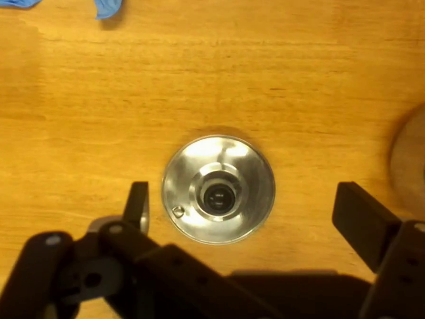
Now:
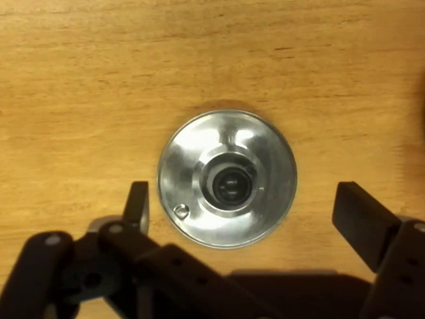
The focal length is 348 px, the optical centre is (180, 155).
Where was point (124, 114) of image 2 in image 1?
[141, 129]
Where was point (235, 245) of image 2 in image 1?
[219, 243]
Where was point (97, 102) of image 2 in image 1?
[120, 117]
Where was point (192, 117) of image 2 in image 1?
[195, 137]
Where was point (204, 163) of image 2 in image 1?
[201, 175]
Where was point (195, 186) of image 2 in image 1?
[191, 193]
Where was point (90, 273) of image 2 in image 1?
on the gripper
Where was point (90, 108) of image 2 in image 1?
[114, 121]
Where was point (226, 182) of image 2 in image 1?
[214, 195]
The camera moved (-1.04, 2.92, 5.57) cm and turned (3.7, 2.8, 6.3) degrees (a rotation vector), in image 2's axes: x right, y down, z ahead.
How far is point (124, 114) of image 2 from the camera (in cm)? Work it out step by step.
Same point in image 1: (141, 129)
Lens distortion: small
With the camera's turn undone = (141, 129) rotated by (-3.7, -2.8, -6.3) degrees = (122, 157)
Shift in y = 157 - 114 = 43 px
Pixels from centre = 157 - 155 = 2 px
Depth = (focal length × move down - pixels from centre × move ahead) / shift = (348 × 2.92 - 2 × 5.57) / 43 = (1016.16 - 11.14) / 43 = 1005.02 / 43 = 23.4 cm
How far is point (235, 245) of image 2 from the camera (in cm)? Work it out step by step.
Same point in image 1: (219, 243)
Lens distortion: small
With the camera's turn undone = (219, 243) rotated by (-3.7, -2.8, -6.3) degrees = (213, 263)
Shift in x = 213 - 235 = -22 px
Pixels from centre = 213 - 180 = 33 px
Depth = (focal length × move right - pixels from centre × move ahead) / shift = (348 × (-1.04) - 33 × 5.57) / (-22) = (-361.92 - 183.81) / (-22) = -545.73 / (-22) = 24.8 cm
